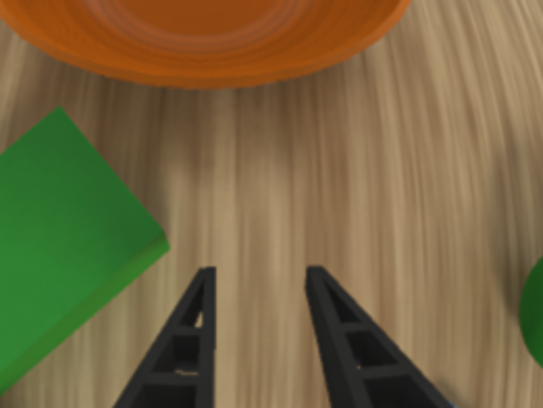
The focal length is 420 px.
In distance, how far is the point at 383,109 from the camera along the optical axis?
0.547ft

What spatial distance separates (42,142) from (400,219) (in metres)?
0.125

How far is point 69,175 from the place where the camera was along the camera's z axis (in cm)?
10.1

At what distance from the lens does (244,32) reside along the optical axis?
0.158 meters

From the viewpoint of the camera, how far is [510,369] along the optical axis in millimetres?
152

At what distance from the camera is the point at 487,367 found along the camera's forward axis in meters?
0.151

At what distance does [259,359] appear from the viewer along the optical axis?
136 mm

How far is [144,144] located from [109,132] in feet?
0.047

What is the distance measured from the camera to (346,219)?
0.153 metres

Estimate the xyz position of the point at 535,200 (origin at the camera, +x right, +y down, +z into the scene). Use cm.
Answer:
(12.4, -0.2, 17.3)

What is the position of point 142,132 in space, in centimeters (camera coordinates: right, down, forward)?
(-4.6, -2.6, 14.6)

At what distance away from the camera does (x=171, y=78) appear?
0.341 ft

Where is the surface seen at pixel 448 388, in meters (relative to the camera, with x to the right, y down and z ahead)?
(0.070, 0.070, 0.146)

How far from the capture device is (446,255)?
0.157 m
